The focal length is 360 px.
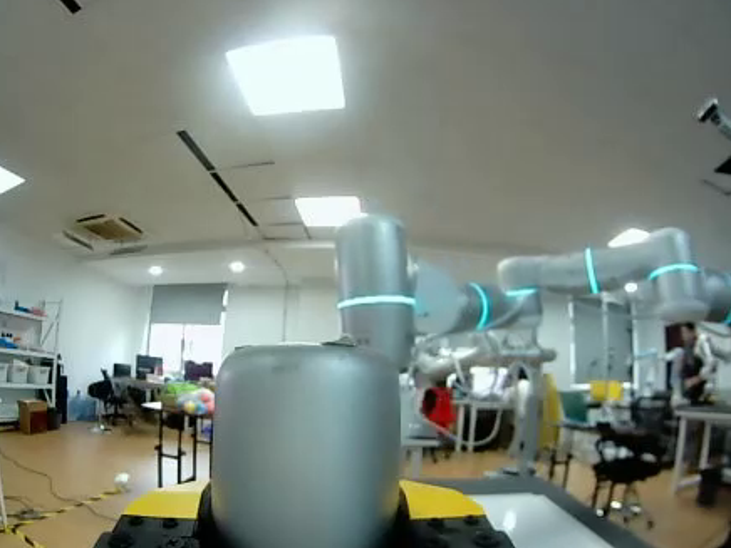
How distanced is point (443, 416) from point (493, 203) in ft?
8.291

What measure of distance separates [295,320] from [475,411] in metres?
2.876

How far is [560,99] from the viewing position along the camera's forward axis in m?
1.870

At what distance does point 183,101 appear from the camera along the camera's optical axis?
1888 millimetres

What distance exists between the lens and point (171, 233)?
3.826 metres

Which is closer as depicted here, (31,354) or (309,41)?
(309,41)

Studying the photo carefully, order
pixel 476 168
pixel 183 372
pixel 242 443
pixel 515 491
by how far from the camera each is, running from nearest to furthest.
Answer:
1. pixel 242 443
2. pixel 515 491
3. pixel 476 168
4. pixel 183 372

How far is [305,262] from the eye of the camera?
4.700m

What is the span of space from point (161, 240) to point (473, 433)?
4883mm

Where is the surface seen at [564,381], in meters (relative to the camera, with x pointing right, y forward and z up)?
(3.171, 4.759, -1.503)

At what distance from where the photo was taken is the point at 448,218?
12.022 ft

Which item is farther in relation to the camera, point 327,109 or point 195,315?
point 195,315

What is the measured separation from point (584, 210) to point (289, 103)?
2.967 meters

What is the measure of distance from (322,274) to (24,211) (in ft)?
13.574

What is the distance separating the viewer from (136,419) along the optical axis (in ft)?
13.471

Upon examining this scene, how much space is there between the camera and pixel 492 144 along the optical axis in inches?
96.67

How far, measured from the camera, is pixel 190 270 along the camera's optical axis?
187.87 inches

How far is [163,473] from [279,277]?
3376 millimetres

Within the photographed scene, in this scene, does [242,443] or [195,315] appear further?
[195,315]

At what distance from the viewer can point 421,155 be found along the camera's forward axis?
2.648m

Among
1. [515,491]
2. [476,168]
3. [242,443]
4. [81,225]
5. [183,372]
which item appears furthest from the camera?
[183,372]

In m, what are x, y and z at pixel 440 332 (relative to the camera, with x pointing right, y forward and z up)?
(0.109, 0.500, -0.082)

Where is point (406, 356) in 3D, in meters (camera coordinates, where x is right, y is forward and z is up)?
(0.051, 0.420, -0.098)
